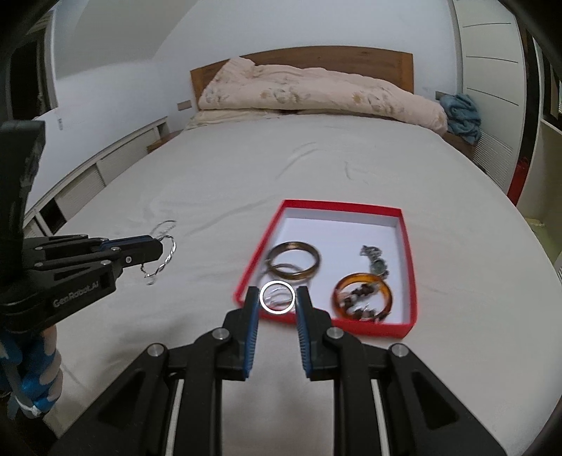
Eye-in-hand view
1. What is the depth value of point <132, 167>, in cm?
The camera is 92.0 cm from point <132, 167>.
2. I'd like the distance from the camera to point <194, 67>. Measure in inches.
About 54.8 in.
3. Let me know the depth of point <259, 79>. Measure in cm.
About 126.2 cm.
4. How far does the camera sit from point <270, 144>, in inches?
It's about 29.9 in away.
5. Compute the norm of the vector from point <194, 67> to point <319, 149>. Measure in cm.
Best guess: 169.2 cm.
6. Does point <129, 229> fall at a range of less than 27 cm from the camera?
Nope
